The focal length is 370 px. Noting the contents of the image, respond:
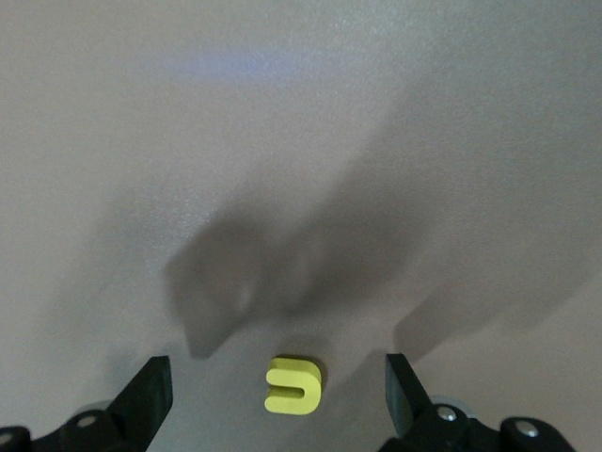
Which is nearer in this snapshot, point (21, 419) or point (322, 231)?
point (322, 231)

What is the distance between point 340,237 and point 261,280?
3.7 centimetres

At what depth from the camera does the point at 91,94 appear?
132mm

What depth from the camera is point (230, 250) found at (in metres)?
0.15

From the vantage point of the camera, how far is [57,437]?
100 millimetres

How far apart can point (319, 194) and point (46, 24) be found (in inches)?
4.44

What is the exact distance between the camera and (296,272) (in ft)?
0.49

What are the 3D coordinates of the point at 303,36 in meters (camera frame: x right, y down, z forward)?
(0.000, -0.065, 0.123)

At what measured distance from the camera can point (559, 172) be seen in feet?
0.43

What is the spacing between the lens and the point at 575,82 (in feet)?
0.40

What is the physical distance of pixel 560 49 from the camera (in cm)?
12.0

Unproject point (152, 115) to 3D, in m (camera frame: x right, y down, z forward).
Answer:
(-0.055, -0.041, 0.133)

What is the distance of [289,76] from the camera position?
5.00 inches

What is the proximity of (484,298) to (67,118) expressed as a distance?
17.7cm

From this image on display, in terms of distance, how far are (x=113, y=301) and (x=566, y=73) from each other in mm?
195

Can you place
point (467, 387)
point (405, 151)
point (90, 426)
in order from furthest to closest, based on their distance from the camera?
point (467, 387), point (405, 151), point (90, 426)

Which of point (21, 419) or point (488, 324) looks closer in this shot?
point (488, 324)
